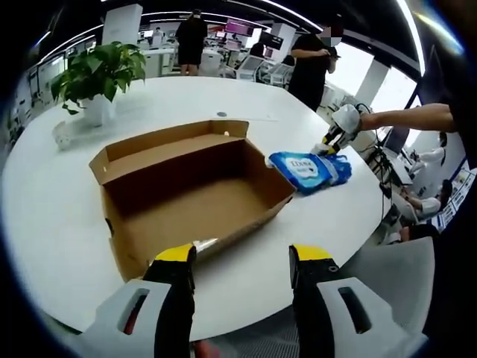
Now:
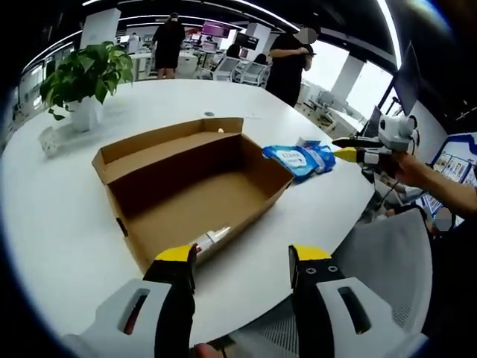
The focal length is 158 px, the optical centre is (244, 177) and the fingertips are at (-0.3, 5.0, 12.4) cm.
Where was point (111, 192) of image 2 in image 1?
[106, 193]
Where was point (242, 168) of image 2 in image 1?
[246, 175]
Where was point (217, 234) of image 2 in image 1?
[203, 244]
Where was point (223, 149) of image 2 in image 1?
[226, 154]
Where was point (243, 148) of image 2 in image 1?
[246, 154]
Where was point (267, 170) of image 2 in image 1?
[269, 180]
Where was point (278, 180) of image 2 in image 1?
[279, 191]
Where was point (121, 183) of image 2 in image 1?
[119, 184]
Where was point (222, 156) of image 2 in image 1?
[224, 161]
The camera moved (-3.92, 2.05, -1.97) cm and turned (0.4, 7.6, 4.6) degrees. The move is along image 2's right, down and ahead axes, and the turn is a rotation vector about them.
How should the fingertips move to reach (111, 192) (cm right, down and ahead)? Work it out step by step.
Same point in image 1: (106, 193)
Lens distortion: too large to triangulate
Depth ≈ 16.6 cm
Right of the camera ≈ -19.1 cm
Down from the camera ≈ 2.1 cm
Offset = (right, down, depth) − fingertips = (-19.1, 2.1, 16.6) − (-0.3, 5.0, 12.4) = (-18.8, -2.9, 4.2) cm
Between the fingers? no
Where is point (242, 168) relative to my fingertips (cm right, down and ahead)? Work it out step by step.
Same point in image 1: (246, 175)
Lens distortion: small
Without the rotation = (246, 175) rotated by (-0.4, -7.6, -4.6) degrees = (225, 177)
Parallax in x = 225 − 242 = -17 px
Pixels from centre = 225 − 244 = -19 px
Depth = (focal length × move right − pixels from centre × move ahead) ÷ parallax = (158 × (-3.92) − (-19) × (-1.97)) ÷ (-17) = (-619.36 − 37.43) ÷ (-17) = -656.79 ÷ (-17) = 38.6 cm
Right of the camera ≈ -0.4 cm
Down from the camera ≈ -2.4 cm
Offset = (right, down, depth) − fingertips = (-0.4, -2.4, 38.6) − (-0.3, 5.0, 12.4) = (-0.1, -7.4, 26.2) cm
Between the fingers? no
